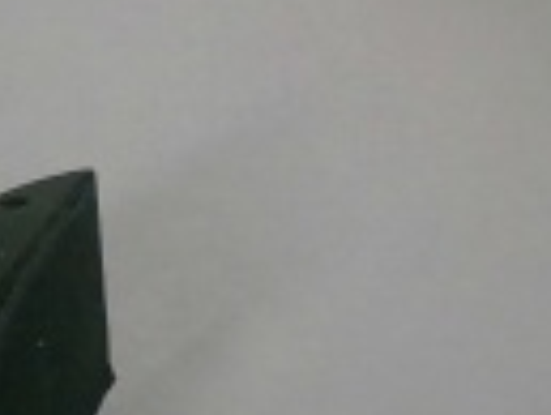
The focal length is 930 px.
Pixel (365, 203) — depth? 190 millimetres
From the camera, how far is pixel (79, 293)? 93 millimetres
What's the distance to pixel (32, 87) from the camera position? 172 millimetres
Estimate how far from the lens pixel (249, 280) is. 172 millimetres
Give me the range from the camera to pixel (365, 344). 175 millimetres
